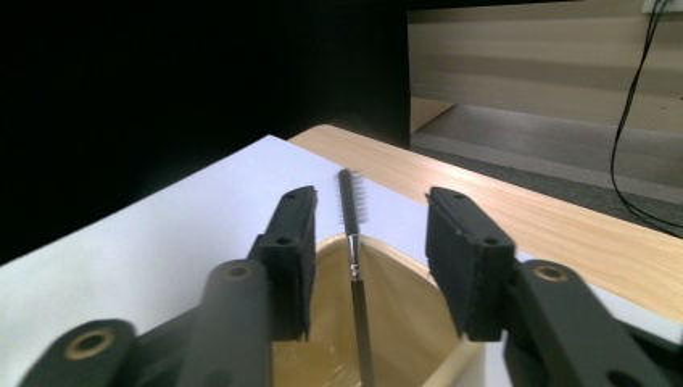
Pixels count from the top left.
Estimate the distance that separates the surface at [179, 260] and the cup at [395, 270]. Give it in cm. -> I'd say 27.7 cm.
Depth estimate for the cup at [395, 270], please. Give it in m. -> Maybe 0.150 m.
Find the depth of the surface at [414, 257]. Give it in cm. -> About 29.2 cm from the camera.
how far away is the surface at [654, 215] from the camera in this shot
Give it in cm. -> It's roughly 108.1 cm from the lens.
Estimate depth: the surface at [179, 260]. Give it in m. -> It's roughly 0.352 m from the lens.
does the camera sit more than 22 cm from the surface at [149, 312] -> yes
